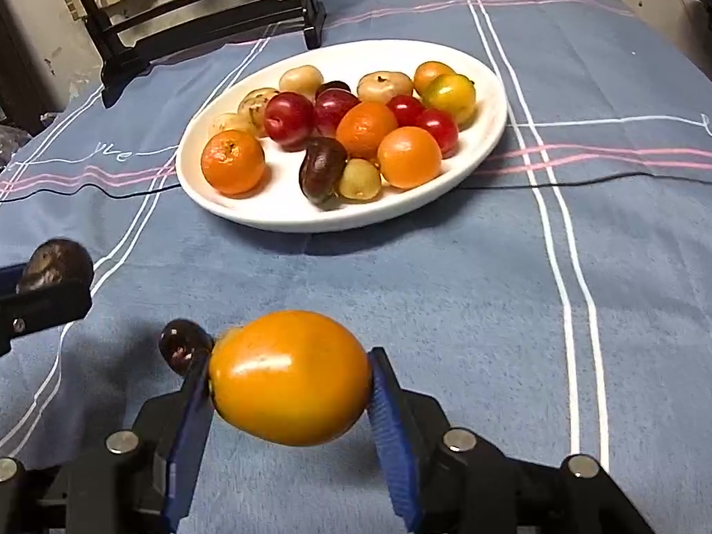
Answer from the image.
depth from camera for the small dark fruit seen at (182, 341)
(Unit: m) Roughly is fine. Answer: Approximately 0.21 m.
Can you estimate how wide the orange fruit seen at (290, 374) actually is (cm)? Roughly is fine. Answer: I'd put it at 4 cm.
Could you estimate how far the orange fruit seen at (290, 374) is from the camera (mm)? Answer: 100 mm from the camera.
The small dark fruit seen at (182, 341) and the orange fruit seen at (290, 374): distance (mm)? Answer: Estimated: 126 mm.
